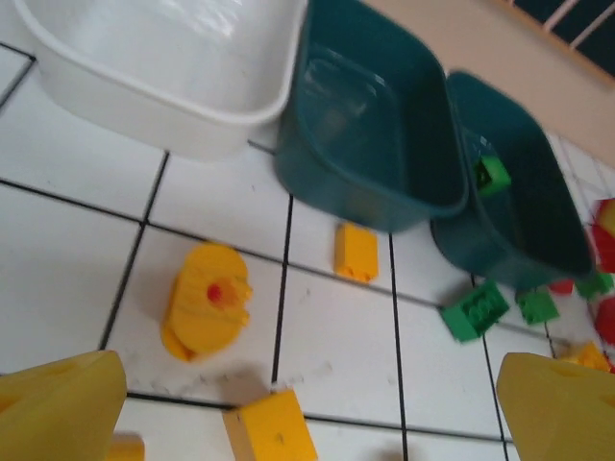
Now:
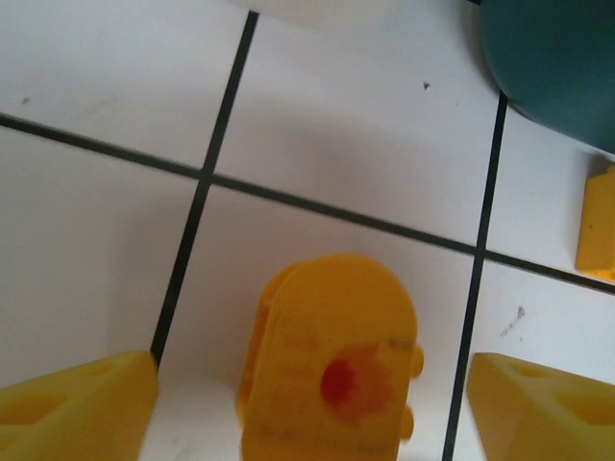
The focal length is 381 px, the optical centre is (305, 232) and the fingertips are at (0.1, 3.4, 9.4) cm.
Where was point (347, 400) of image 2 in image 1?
[218, 300]
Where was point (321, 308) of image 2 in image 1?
[205, 262]
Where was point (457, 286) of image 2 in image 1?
[275, 278]
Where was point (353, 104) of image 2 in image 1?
[218, 193]
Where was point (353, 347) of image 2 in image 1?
[219, 278]
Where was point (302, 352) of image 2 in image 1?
[197, 279]
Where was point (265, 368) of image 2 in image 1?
[182, 284]
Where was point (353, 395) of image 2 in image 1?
[220, 297]
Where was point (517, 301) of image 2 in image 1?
[305, 287]
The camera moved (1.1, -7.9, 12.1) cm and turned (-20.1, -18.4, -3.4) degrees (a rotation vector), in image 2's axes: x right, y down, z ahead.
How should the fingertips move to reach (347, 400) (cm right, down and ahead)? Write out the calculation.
Same point in image 1: (218, 300)
Lens distortion: small
Without the rotation = (218, 300) rotated by (20.1, 18.4, 3.4) degrees = (343, 162)
Disparity in y = 162 - 400 = -238 px
Pixels from centre = 162 - 232 = -70 px
Depth = (focal length * move down - pixels from centre * move ahead) / disparity = (381 * (-7.9) - (-70) * 12.1) / (-238) = (-3009.9 - (-847)) / (-238) = -2162.9 / (-238) = 9.1 cm
Right of the camera = (x - centre x) * depth / focal length = (347 - 305) * 9.1 / 381 = 1.0 cm
Down from the camera = (y - centre y) * depth / focal length = (400 - 232) * 9.1 / 381 = 4.0 cm
From the fingertips = (right, down, depth) - fingertips = (1.0, 4.0, 9.1) - (0.1, 3.4, 9.4) = (0.9, 0.6, -0.3) cm
Between the fingers? yes
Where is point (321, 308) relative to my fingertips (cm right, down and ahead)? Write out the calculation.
Same point in image 1: (205, 262)
Lens distortion: small
Without the rotation = (205, 262) rotated by (20.1, 18.4, 3.4) degrees = (332, 123)
Disparity in y = 123 - 308 = -185 px
Pixels from centre = 123 - 232 = -109 px
Depth = (focal length * move down - pixels from centre * move ahead) / disparity = (381 * (-7.9) - (-109) * 12.1) / (-185) = (-3009.9 - (-1318.9)) / (-185) = -1691 / (-185) = 9.1 cm
Right of the camera = (x - centre x) * depth / focal length = (321 - 305) * 9.1 / 381 = 0.4 cm
Down from the camera = (y - centre y) * depth / focal length = (308 - 232) * 9.1 / 381 = 1.8 cm
From the fingertips = (right, down, depth) - fingertips = (0.4, 1.8, 9.1) - (0.1, 3.4, 9.4) = (0.3, -1.6, -0.3) cm
Between the fingers? maybe
